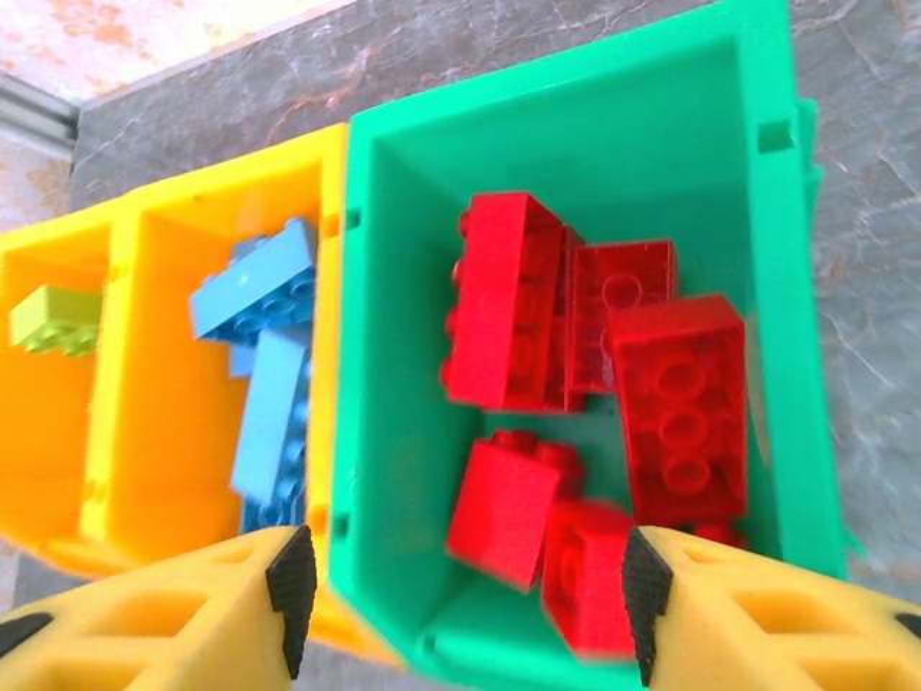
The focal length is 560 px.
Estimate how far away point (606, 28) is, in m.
0.224
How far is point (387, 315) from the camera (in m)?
0.171
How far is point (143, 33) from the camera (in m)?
0.375
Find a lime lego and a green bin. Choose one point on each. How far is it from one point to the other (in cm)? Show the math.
Lime lego: pixel (51, 318), depth ≈ 25.7 cm
Green bin: pixel (361, 362), depth ≈ 16.0 cm
Difference in the image plane ≈ 16.3 cm
Depth difference = 25.7 − 16.0 = 9.7 cm
Distance = √(difference in the image plane² + depth difference²) = √(16.3² + 9.7²) = 19.0 cm
